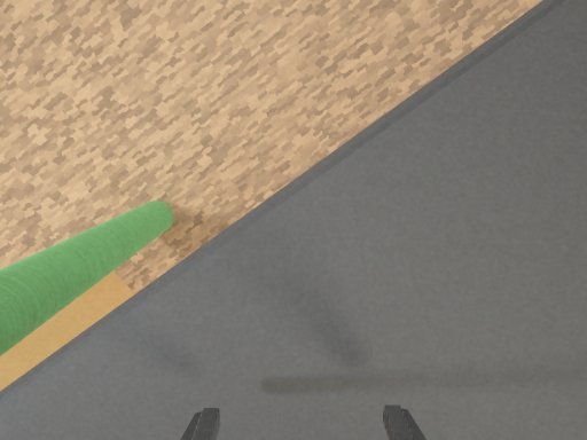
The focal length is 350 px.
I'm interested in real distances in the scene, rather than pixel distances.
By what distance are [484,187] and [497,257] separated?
1.20 inches

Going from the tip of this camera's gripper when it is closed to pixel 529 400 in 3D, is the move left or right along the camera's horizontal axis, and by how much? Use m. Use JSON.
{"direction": "right", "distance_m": 0.105}

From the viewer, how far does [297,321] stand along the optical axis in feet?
0.494

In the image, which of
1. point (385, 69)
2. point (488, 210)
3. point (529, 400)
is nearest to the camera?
point (488, 210)

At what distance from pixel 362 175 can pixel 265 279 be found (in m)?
0.058

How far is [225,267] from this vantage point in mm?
144

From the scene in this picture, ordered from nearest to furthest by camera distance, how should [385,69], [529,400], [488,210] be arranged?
1. [488,210]
2. [529,400]
3. [385,69]

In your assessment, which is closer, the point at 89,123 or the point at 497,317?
the point at 497,317

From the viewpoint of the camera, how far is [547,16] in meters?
0.125

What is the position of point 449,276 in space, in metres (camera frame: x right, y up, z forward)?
(0.066, -0.024, 0.147)

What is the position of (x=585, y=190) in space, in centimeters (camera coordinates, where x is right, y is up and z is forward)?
(11.6, 1.2, 14.0)

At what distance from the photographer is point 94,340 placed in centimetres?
15.1

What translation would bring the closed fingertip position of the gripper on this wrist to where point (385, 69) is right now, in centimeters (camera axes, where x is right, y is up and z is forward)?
(22.9, 45.8, 74.5)

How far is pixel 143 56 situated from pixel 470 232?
3.095 ft

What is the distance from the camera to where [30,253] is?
3.207 ft

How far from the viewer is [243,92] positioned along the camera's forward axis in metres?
0.892

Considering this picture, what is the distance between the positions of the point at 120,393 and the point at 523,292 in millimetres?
181

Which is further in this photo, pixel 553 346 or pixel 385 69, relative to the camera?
pixel 385 69

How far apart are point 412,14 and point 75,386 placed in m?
0.987

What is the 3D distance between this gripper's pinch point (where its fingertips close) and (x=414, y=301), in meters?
0.065

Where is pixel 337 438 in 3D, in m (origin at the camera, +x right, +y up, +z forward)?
(0.021, -0.102, 0.164)

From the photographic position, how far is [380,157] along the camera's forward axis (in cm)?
13.5

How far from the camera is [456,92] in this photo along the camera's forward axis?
0.428ft

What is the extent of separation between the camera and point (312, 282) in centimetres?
14.7

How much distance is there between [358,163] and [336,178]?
10mm
